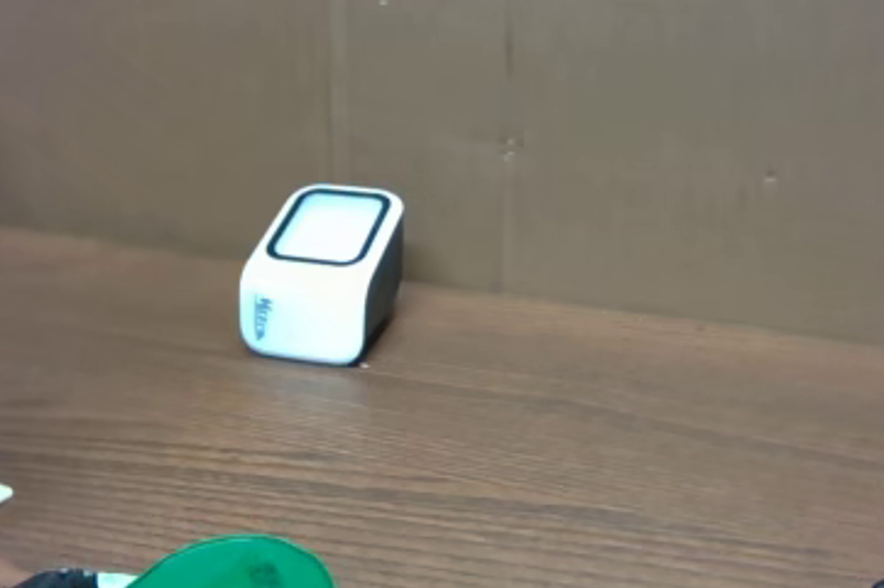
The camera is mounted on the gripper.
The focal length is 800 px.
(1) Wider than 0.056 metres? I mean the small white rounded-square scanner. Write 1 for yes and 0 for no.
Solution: 1
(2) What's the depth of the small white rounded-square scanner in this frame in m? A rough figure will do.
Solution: Approximately 0.52 metres.
